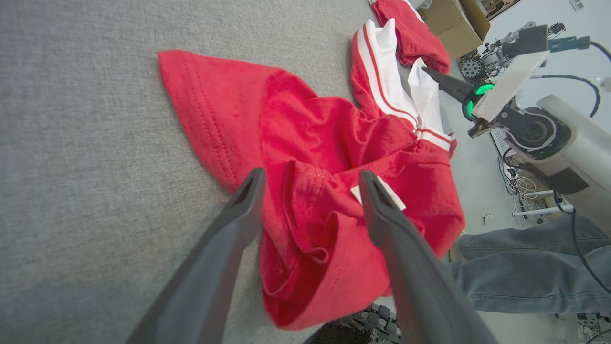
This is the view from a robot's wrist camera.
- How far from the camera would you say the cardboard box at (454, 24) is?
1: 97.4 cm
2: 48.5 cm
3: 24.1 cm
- 1
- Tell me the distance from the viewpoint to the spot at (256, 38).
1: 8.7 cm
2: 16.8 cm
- 2
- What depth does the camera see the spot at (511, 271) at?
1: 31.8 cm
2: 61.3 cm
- 2
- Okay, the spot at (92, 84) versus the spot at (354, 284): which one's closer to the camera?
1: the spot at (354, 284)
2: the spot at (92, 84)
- 2
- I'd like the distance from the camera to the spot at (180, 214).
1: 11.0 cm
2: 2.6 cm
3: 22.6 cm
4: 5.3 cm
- 1
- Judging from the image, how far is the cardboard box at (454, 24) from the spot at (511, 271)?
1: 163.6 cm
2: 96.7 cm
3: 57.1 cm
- 2
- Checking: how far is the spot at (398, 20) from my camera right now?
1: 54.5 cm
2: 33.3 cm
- 2
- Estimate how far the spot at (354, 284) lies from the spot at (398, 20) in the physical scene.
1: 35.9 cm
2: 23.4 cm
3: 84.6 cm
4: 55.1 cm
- 1
